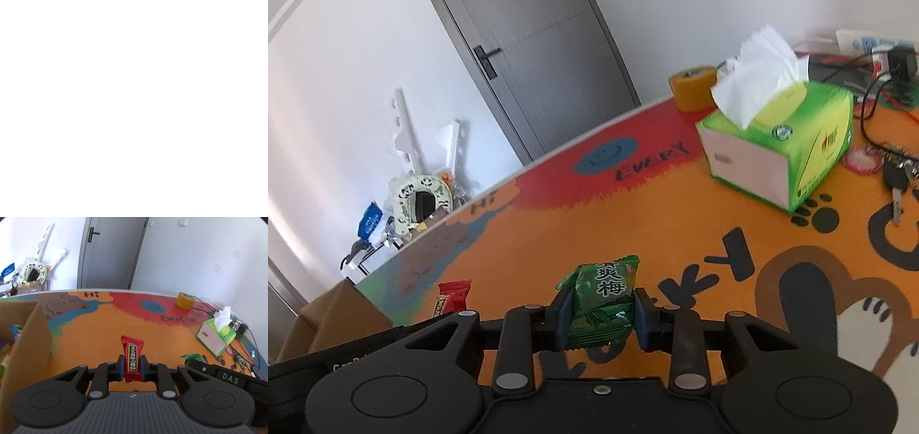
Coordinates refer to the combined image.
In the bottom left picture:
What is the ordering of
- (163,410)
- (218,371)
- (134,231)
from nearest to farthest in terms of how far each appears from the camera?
(163,410)
(218,371)
(134,231)

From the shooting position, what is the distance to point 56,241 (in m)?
1.088

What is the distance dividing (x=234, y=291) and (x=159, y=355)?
2.338 feet

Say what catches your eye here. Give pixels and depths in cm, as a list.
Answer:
- tabletop [100,337]: 25.8 cm
- red candy packet [132,356]: 14.2 cm

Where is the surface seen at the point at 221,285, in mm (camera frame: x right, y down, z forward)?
(589, -287, 647)

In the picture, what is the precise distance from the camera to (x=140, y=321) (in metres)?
0.337

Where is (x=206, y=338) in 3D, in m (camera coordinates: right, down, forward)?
(0.206, 0.028, 0.308)

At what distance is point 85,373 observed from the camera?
87 millimetres

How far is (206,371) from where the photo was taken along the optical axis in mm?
125

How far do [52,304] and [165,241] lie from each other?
4.322 ft

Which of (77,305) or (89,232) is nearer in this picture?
(77,305)

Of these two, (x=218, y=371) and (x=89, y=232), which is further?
(x=89, y=232)

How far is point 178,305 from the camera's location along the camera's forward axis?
50.3 centimetres

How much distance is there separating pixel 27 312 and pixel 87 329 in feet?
0.480

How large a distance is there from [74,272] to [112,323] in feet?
5.284

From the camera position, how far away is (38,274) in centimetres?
107.9

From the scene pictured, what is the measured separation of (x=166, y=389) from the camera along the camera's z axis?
65mm

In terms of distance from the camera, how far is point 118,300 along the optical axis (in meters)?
0.410
